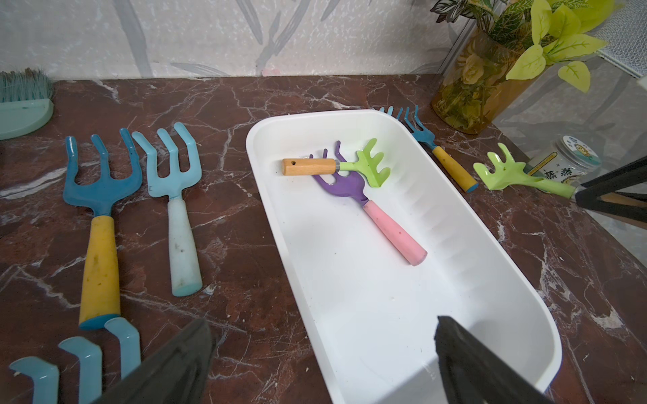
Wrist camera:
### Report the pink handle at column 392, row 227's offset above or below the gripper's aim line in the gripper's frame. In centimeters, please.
Go 8.2 cm down.

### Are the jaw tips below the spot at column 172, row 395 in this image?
No.

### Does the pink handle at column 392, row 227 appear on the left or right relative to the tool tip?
Right, no doubt.

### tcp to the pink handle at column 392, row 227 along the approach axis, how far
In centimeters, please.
Approx. 19.8 cm.

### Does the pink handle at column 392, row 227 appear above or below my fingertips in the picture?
The pink handle at column 392, row 227 appears above the fingertips in the picture.

